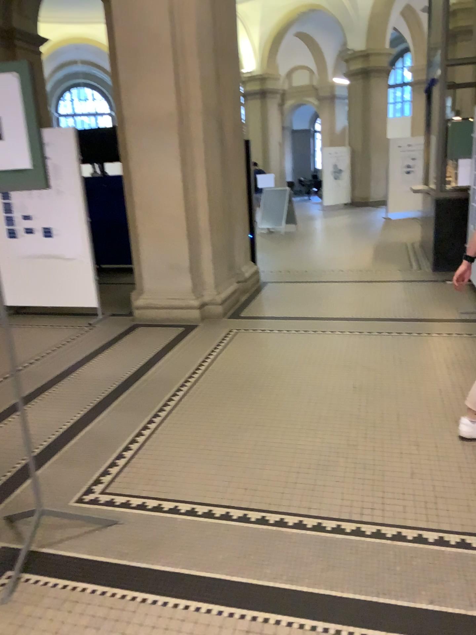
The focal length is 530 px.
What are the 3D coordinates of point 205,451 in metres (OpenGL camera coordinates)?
(-0.16, -0.74, -2.78)

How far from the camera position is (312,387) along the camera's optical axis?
3.50m

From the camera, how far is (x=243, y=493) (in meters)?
2.41

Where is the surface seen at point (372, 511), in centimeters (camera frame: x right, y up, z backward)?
(57, -85, -223)

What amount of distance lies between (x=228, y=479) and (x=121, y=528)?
1.81 ft

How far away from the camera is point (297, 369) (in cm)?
380

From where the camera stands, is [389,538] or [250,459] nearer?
[389,538]

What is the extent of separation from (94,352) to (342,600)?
3090mm

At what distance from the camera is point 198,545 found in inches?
82.2

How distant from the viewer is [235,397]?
3.41 metres

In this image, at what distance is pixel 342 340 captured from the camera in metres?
4.38

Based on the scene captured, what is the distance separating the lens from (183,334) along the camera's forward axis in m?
4.74

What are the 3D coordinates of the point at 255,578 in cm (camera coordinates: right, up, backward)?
(7, -96, -190)

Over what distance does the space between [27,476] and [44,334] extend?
255 centimetres

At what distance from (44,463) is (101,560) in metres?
0.86

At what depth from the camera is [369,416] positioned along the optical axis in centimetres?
306

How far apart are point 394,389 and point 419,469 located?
0.93 m

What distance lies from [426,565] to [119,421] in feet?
6.16

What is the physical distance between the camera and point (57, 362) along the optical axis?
4.20 meters
